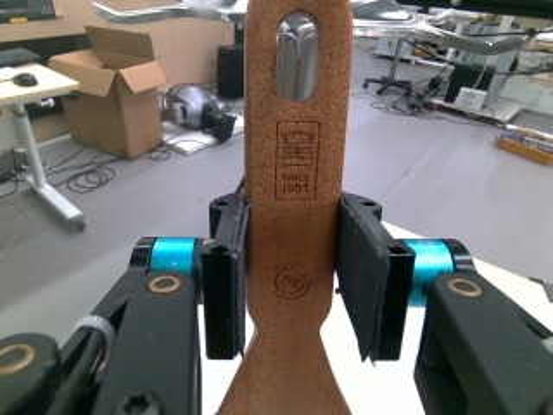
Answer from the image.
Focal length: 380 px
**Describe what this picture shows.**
A black gripper with blue accents holds a brown wooden utensil with engraved markings, in a room with a grey floor, a cardboard box, a desk and scattered cables.

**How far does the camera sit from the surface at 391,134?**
Close to 9.6ft.

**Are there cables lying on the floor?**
Yes, there are dark cables lying on the floor.

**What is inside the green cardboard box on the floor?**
The cardboard box is brown, not green, and its contents can't be seen.

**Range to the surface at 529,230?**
6.4ft from the camera.

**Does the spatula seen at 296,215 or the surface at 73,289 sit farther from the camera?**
The surface at 73,289, by depth.

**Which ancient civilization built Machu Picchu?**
The Inca

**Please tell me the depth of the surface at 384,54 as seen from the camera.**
The surface at 384,54 sits about 18.0ft away.

